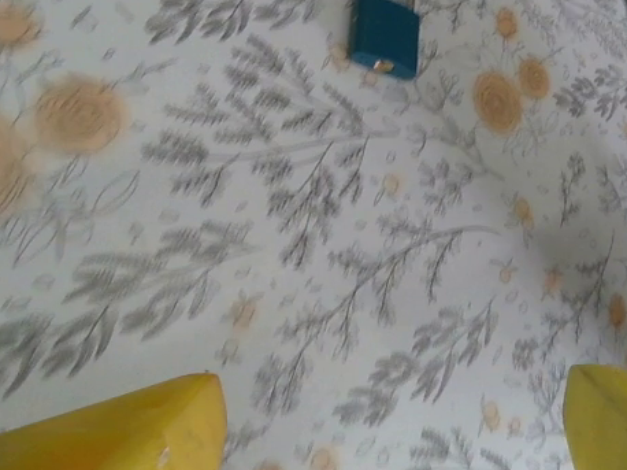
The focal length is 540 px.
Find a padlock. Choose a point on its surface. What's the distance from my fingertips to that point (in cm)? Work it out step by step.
Where the fingertips would meet: at (395, 396), depth ~ 9.4 cm
Padlock: at (386, 29), depth ~ 26.6 cm
Forward = object depth - fingertip depth = 26.6 - 9.4 = 17.2 cm
Right of the fingertips ~ -0.1 cm
Down from the fingertips ~ -12.0 cm
Total distance = sqrt(forward**2 + right**2 + down**2) = sqrt(17.2**2 + (-0.1)**2 + (-12.0)**2) = 21.0 cm
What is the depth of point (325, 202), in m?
0.248
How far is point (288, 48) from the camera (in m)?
0.249
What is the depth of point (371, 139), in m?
0.268
